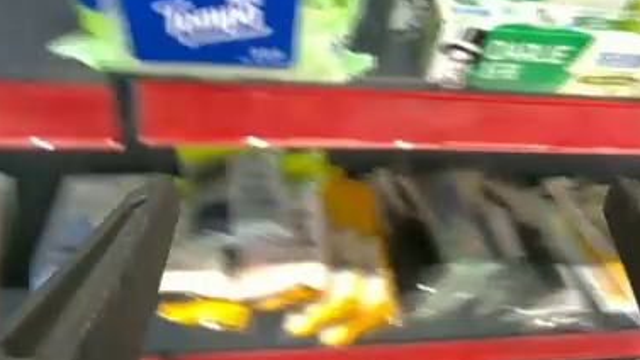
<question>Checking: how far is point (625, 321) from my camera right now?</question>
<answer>That's 28.8 in.</answer>
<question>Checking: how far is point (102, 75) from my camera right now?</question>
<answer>That's 14.0 in.</answer>
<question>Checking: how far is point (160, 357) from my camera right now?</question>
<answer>That's 26.0 in.</answer>
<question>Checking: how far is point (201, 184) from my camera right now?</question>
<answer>That's 29.3 in.</answer>
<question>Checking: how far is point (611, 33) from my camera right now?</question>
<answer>That's 15.1 in.</answer>
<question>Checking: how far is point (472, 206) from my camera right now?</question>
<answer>That's 31.1 in.</answer>
